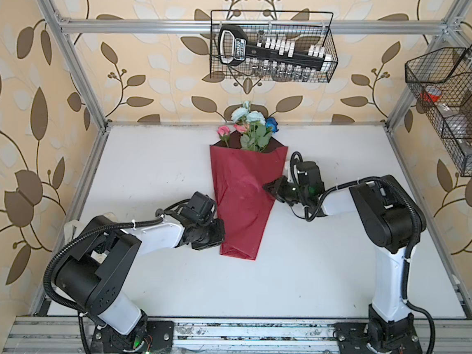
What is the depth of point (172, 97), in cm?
117.4
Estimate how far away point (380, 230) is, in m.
0.553
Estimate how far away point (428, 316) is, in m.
0.683
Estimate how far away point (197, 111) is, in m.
1.225
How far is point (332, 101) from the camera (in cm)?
118.5
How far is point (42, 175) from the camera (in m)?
0.895
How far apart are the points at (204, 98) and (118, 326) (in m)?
0.811
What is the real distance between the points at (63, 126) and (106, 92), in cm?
23.2
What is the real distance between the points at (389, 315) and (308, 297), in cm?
23.0
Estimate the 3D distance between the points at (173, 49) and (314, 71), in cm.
46.9
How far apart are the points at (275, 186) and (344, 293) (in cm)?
35.0
